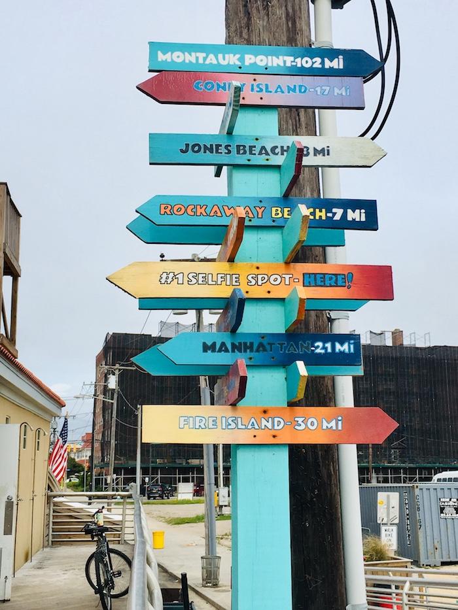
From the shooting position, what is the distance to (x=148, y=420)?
3.18 m

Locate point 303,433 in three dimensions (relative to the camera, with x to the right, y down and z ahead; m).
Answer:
(0.35, 0.61, 3.31)

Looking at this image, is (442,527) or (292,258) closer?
(292,258)

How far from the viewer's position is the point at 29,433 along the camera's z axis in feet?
45.7

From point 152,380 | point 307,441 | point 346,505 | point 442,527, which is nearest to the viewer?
point 307,441

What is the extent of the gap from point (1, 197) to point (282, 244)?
7.70 m

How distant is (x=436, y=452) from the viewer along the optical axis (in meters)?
67.2

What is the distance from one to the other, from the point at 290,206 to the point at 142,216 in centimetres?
77

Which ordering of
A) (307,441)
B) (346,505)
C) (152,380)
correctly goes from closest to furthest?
(307,441) → (346,505) → (152,380)

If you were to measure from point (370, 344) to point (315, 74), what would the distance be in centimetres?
6887

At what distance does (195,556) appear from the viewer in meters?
20.1

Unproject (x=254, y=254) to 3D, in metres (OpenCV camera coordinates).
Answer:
(0.13, -0.26, 3.57)

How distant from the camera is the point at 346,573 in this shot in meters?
3.88

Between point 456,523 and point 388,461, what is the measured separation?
147 ft

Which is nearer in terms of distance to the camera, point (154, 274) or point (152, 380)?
point (154, 274)

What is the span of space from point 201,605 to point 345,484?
10144mm

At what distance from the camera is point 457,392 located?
68562 millimetres

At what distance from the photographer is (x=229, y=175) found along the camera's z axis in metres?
3.80

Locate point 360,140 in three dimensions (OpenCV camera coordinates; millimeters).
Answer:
(717, -893, 3807)

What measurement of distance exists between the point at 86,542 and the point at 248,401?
574 inches

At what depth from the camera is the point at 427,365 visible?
6881cm

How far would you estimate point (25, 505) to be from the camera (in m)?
13.5

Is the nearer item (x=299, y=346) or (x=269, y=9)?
(x=299, y=346)
